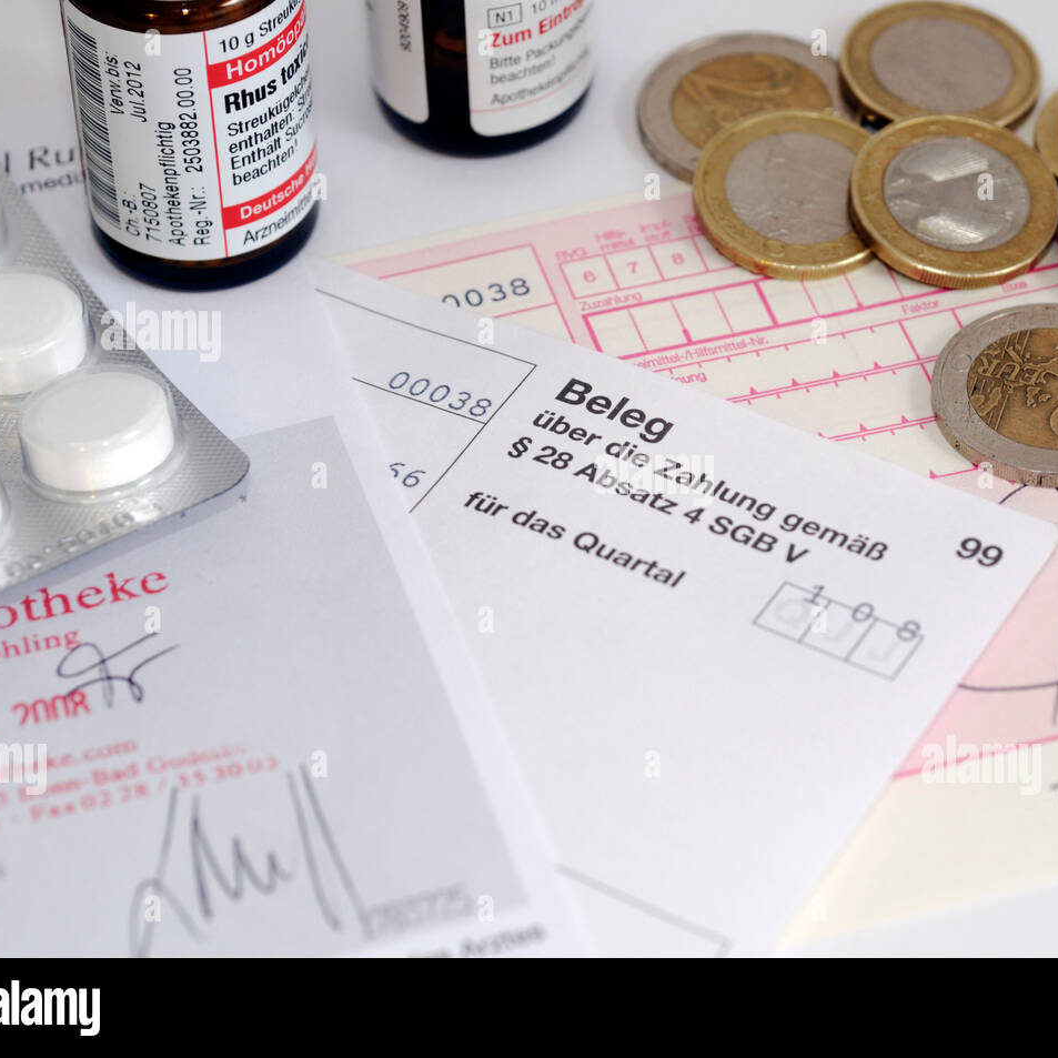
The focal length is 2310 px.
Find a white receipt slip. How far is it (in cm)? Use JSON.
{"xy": [677, 605], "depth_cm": 23.1}
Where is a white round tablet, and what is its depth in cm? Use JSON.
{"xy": [97, 431], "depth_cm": 22.6}
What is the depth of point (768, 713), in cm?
22.4
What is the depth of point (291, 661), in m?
0.23
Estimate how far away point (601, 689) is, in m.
0.23
